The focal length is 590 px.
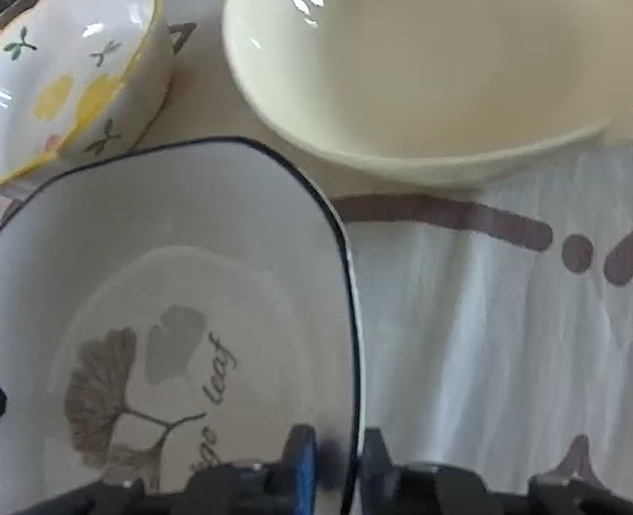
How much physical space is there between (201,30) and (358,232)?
0.552ft

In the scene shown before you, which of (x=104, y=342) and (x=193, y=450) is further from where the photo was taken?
(x=104, y=342)

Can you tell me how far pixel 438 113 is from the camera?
24.2cm

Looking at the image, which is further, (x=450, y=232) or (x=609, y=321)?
(x=450, y=232)

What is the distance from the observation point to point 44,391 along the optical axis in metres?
0.207

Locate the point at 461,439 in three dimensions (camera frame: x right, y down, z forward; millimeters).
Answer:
(48, 60, 187)

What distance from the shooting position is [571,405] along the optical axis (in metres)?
0.179

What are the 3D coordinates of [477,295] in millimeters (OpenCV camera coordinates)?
(57, 13, 206)

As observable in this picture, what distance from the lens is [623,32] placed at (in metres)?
0.201

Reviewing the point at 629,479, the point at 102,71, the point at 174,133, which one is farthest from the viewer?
the point at 102,71

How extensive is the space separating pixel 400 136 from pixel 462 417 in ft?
0.389

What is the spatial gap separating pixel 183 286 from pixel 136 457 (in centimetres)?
6.2

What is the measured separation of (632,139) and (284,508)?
5.71 inches

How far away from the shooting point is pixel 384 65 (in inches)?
10.34

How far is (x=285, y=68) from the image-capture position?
0.239 m

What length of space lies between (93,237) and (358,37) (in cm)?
15.8

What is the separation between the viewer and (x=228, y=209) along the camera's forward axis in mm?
178

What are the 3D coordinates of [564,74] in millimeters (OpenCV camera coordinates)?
(105, -80, 231)

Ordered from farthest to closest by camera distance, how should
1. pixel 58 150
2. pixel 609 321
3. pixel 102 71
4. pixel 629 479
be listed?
pixel 102 71 > pixel 58 150 > pixel 609 321 > pixel 629 479

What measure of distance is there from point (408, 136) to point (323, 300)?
114 mm

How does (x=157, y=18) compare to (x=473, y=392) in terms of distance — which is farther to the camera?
(x=157, y=18)

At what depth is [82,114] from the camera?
307mm

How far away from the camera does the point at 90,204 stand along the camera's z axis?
0.658 feet
